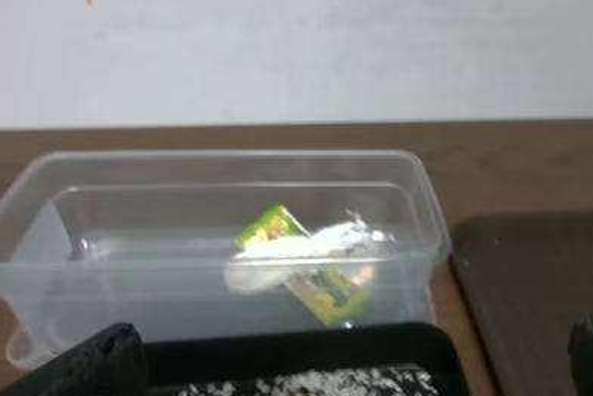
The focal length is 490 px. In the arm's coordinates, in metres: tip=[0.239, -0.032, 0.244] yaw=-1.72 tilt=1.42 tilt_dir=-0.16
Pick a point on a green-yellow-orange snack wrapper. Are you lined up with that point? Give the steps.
Green-yellow-orange snack wrapper: at (331, 297)
Spot straight below the gripper: below the image
Error right in the image ≈ -0.003 m
Error up in the image ≈ 0.172 m
Image right, in the arm's axes = (cos(yaw), sin(yaw)) = (cos(-1.72), sin(-1.72)) = (-0.149, -0.989)
Image up, in the arm's axes = (-sin(yaw), cos(yaw)) = (0.989, -0.149)
Move = error right · image right + error up · image up = -0.003 · (-0.149, -0.989) + 0.172 · (0.989, -0.149) = (0.171, -0.023) m
New position = tip + move = (0.239, -0.032) + (0.171, -0.023) = (0.410, -0.055) m
Length of the move = √(0.171² + (-0.023)²) = 0.173 m
Lined up (within 0.02 m)? 0.173 ≥ 0.02, so no
